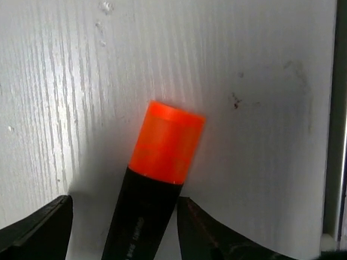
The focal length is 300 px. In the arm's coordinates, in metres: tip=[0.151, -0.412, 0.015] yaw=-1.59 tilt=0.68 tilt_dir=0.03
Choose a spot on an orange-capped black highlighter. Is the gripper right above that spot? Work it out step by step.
Orange-capped black highlighter: pixel (166, 141)
Going straight down, the gripper lands at: (123, 203)
Gap right in the image ≈ 0.019 m
Gap up in the image ≈ 0.032 m
Image right, in the arm's axes = (cos(yaw), sin(yaw)) = (cos(-1.59), sin(-1.59)) = (-0.019, -1.000)
Image up, in the arm's axes = (-sin(yaw), cos(yaw)) = (1.000, -0.019)
Move = gap right × image right + gap up × image up = 0.019 × (-0.019, -1.000) + 0.032 × (1.000, -0.019) = (0.032, -0.020) m
Goal = tip + move = (0.151, -0.412) + (0.032, -0.020) = (0.183, -0.432) m
Length of the move = √(0.032² + (-0.020)²) = 0.038 m
Lined up (within 0.02 m)? 0.038 ≥ 0.02, so no
